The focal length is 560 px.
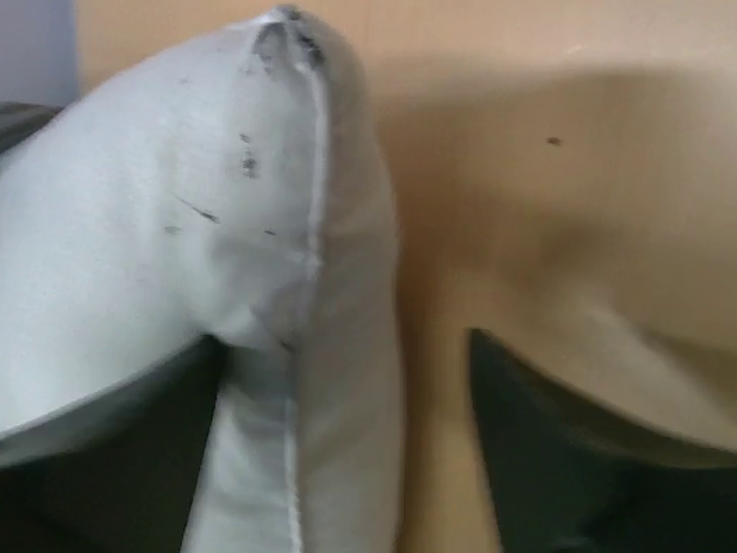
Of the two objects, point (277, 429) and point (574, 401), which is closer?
point (574, 401)

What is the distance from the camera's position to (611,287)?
15.8cm

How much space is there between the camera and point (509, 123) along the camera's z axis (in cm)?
17.6

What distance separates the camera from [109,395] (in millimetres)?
97

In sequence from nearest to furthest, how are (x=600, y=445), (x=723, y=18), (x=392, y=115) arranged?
(x=600, y=445) < (x=723, y=18) < (x=392, y=115)

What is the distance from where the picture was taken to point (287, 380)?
0.139m

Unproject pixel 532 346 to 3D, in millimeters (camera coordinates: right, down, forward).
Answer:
(54, 23, 183)

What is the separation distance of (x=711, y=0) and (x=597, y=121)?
37 mm

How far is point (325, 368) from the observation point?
0.144 metres

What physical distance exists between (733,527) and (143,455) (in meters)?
0.082

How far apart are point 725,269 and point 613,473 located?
98mm

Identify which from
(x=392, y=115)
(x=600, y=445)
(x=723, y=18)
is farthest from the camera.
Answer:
(x=392, y=115)

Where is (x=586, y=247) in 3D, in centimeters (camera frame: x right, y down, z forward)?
(6.4, -0.9, 16.2)

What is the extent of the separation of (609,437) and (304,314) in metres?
0.077

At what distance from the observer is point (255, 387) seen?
5.52 inches

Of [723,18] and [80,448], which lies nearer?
[80,448]

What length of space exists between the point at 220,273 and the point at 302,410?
0.041m

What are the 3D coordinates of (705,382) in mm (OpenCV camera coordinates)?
(87, 27, 142)

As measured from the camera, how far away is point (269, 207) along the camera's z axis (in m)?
0.129

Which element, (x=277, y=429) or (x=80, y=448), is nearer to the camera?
(x=80, y=448)

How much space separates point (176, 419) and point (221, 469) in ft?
0.144

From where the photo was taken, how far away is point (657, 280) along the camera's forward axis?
147 mm

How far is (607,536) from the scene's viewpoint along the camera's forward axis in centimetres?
6.2
